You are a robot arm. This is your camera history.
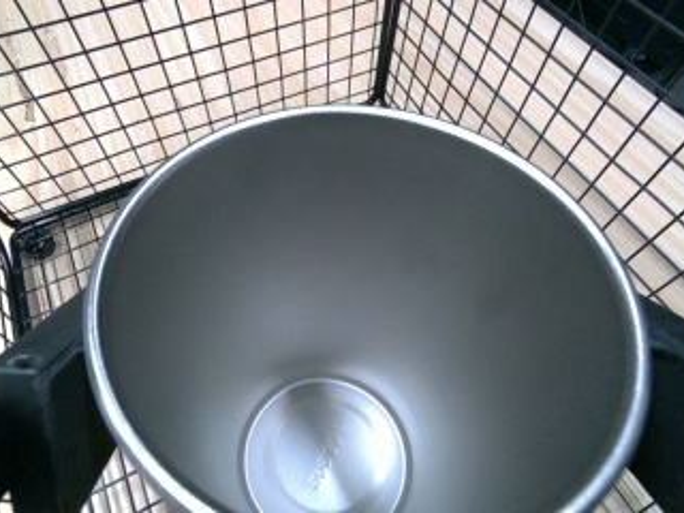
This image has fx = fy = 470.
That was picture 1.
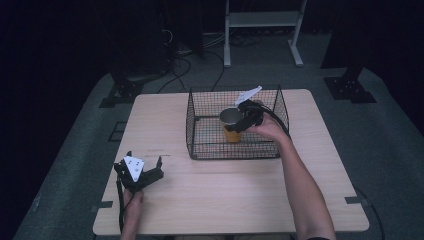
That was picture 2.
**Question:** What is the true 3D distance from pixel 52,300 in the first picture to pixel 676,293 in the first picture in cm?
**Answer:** As the crow flies, pixel 52,300 in the first picture to pixel 676,293 in the first picture is 27.7 centimetres.

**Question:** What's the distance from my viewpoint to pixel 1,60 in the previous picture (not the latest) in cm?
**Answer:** Relative to the camera, pixel 1,60 in the previous picture (not the latest) sits at a depth of 27.8 centimetres.

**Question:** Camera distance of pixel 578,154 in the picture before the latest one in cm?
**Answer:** The photo places pixel 578,154 in the picture before the latest one at a depth of 25.8 centimetres.

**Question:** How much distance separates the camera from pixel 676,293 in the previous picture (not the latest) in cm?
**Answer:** In camera coordinates, pixel 676,293 in the previous picture (not the latest) has a depth of 22.0 centimetres.

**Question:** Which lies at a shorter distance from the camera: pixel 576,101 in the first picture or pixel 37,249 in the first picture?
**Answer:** Measured from the camera, the closer of pixel 576,101 in the first picture and pixel 37,249 in the first picture is pixel 37,249 in the first picture.

